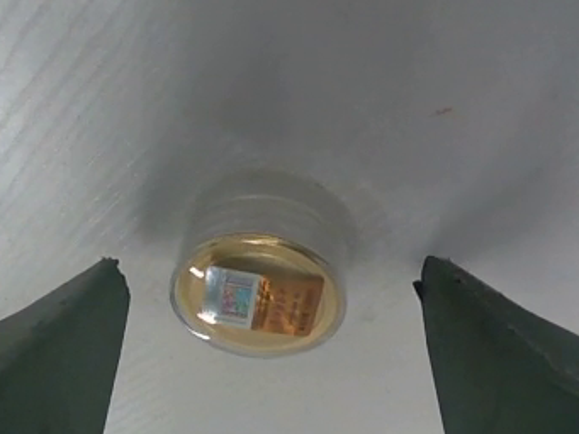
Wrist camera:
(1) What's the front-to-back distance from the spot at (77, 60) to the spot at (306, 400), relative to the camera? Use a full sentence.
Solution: How much farther the spot at (306, 400) is than the spot at (77, 60) from the camera: 2.7 inches.
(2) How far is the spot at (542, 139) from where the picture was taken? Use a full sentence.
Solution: Judging by eye, the spot at (542, 139) is 5.1 inches from the camera.
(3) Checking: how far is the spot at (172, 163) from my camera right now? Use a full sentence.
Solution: The spot at (172, 163) appears at a camera distance of 5.5 inches.
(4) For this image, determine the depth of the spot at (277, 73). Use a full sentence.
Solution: From where the picture was taken, the spot at (277, 73) is about 4.9 inches away.
